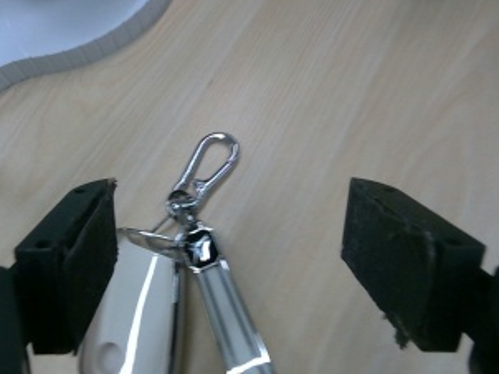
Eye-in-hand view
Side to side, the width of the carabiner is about 1.8 cm.
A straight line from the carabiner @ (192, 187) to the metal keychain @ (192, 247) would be 3.3 cm long.
